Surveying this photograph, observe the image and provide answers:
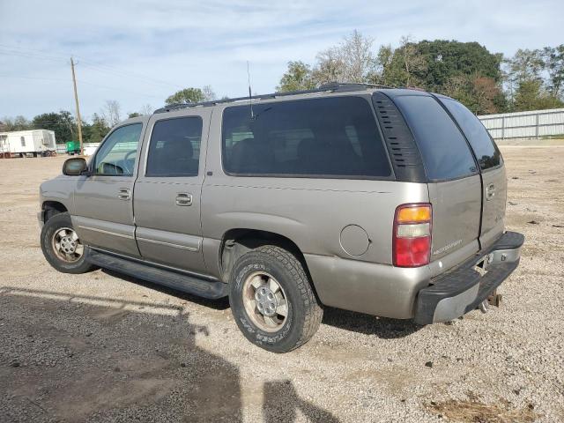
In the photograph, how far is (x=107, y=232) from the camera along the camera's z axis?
4.82 meters

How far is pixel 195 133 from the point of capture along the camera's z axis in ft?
13.5

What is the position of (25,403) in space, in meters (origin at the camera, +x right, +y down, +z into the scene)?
(-1.66, 1.24, 2.94)

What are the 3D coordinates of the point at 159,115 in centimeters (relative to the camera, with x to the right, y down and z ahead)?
(-122, -95, 452)

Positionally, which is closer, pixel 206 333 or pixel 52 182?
pixel 206 333

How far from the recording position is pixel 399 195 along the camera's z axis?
9.11 ft

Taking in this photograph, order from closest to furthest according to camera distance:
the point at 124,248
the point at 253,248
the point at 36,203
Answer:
1. the point at 253,248
2. the point at 124,248
3. the point at 36,203

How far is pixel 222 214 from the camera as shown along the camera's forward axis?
3666 millimetres

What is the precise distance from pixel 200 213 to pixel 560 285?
145 inches

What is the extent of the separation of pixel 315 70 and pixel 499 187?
35.0 meters

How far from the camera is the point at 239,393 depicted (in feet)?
9.86

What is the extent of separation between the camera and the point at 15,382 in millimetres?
3199

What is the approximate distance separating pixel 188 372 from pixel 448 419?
1769mm

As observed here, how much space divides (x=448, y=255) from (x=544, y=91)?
212 ft

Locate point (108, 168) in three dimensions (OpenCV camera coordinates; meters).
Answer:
(-1.86, -0.46, 4.88)

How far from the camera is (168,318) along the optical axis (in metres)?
4.25

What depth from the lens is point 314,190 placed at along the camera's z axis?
3.12 meters

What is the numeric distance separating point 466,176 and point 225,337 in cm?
230

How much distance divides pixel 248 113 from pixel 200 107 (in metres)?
0.67

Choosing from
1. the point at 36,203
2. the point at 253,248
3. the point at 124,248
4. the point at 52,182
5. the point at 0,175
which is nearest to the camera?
the point at 253,248

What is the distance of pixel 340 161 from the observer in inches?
122

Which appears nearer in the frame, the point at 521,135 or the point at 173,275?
the point at 173,275

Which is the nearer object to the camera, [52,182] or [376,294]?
[376,294]
